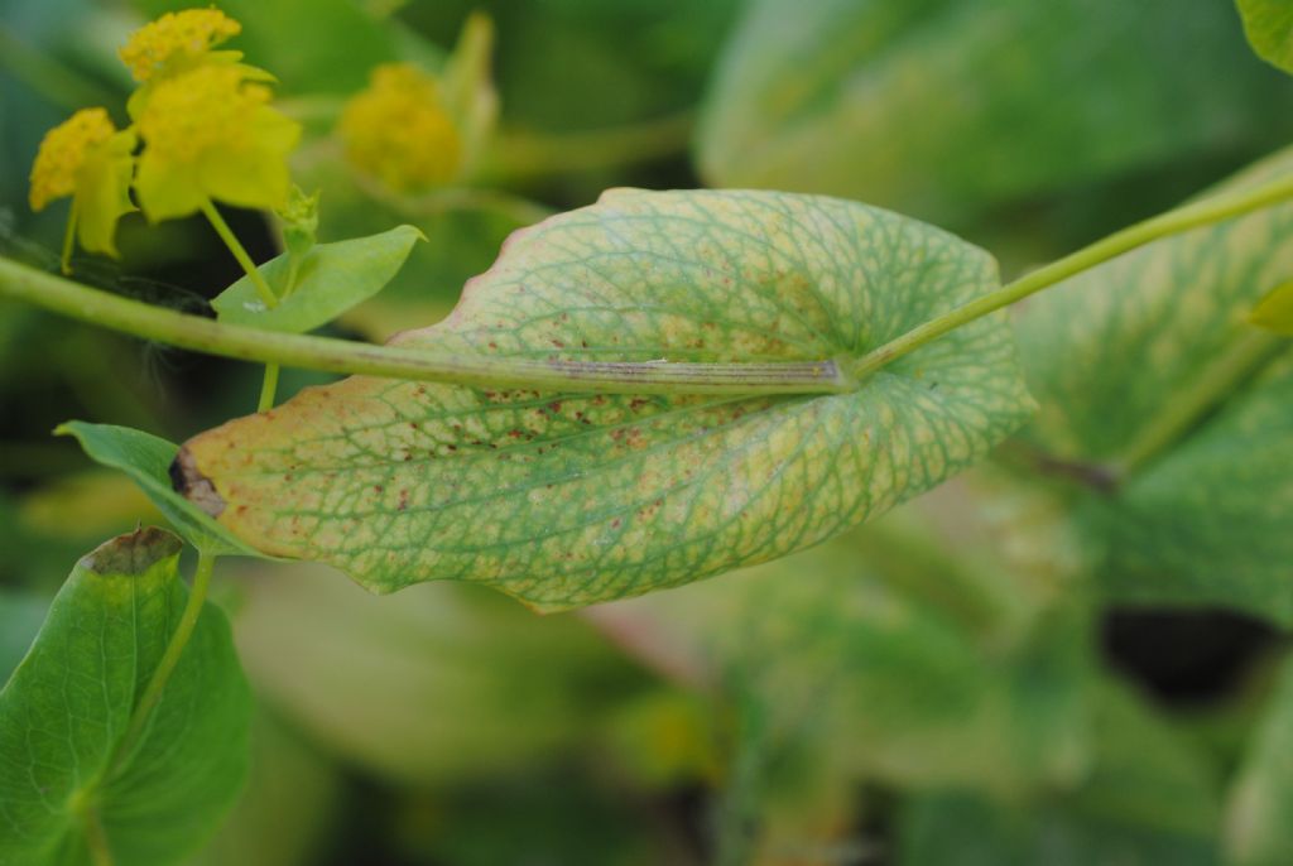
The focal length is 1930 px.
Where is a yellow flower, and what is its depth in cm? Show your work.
Pixel: (212, 144)
Edge pixels: (140, 158), (299, 126)
Span in pixels = sqrt((299 - 140)**2 + (158 - 126)**2) = 162 px
Physical span ~ 1.2 cm
Distance = focal length * physical span / span in pixels = 1930 * 1.2 / 162 = 14.3 cm
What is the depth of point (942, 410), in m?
0.169
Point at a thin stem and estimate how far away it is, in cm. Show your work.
Pixel: (168, 657)
Edge pixels: (111, 765), (212, 556)
Span in pixels = sqrt((212 - 111)**2 + (765 - 556)**2) = 232 px
Physical span ~ 1.9 cm
Distance = focal length * physical span / span in pixels = 1930 * 1.9 / 232 = 15.8 cm
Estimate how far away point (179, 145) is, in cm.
14.2
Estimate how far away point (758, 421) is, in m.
0.163
